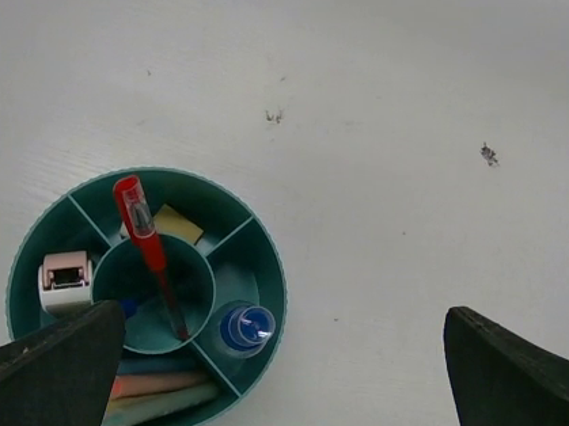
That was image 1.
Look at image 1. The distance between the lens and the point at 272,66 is 45.0 centimeters.
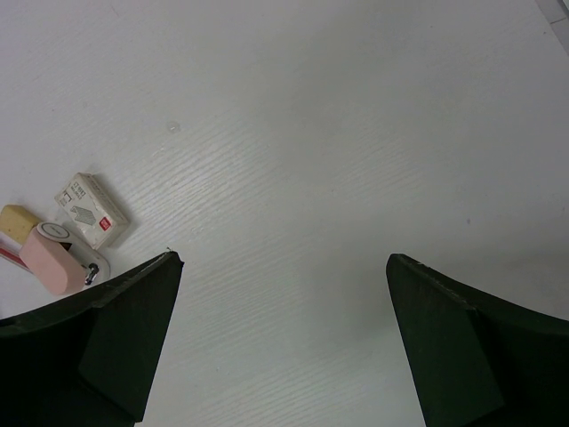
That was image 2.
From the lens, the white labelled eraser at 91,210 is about 26.5 centimeters away.
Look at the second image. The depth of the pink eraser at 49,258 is 24.9 centimeters.
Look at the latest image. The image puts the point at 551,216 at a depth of 22.2 centimeters.
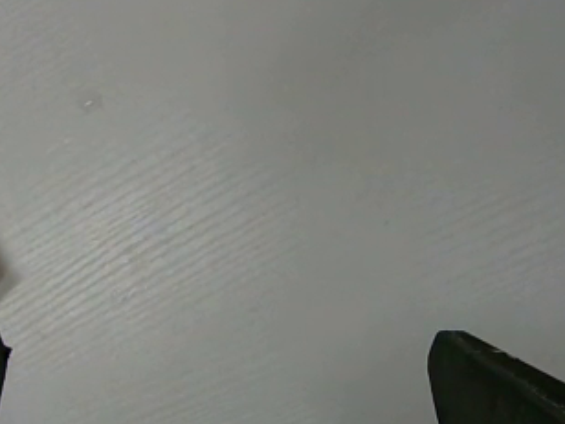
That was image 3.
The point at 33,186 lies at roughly 29.7 centimeters from the camera.
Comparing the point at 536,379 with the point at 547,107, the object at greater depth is the point at 547,107.
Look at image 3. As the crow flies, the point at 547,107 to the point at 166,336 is 16.1 centimeters.
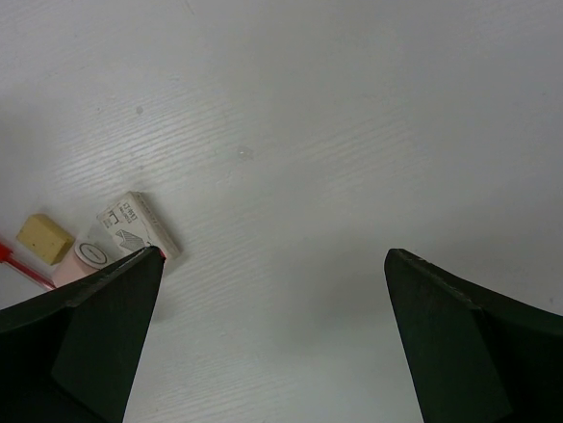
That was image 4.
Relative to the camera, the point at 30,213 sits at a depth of 26.8 centimeters.
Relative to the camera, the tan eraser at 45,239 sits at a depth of 25.7 centimeters.
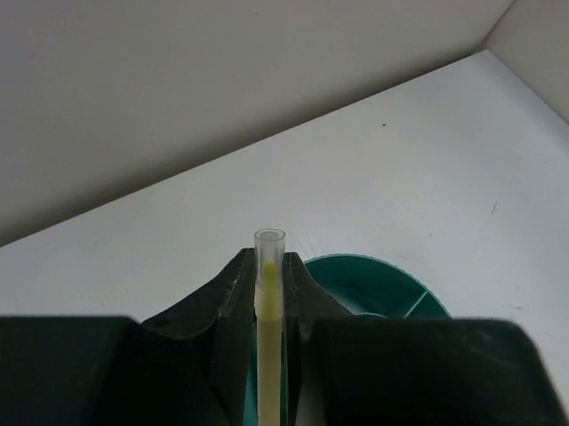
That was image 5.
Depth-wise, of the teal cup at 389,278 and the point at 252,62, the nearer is the teal cup at 389,278.
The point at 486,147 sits 41.9 centimeters from the camera.
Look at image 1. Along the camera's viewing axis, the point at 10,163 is 38.3 centimeters out.
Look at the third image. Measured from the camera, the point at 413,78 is 27.0 centimeters away.
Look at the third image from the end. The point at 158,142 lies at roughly 28.7 centimeters from the camera.
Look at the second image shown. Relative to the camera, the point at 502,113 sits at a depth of 22.6 centimeters.
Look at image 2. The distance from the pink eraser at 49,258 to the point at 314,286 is 19.1 centimeters.
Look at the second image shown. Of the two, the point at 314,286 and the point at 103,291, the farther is the point at 314,286.
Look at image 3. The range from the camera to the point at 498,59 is 26.4 centimeters.
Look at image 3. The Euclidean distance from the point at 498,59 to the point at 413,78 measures 2.9 centimeters.
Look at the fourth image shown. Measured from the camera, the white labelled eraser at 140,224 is 24.8 centimeters away.
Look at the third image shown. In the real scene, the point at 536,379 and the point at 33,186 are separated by 23.5 centimeters, point to point.
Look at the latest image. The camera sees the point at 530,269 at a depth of 35.4 centimeters.
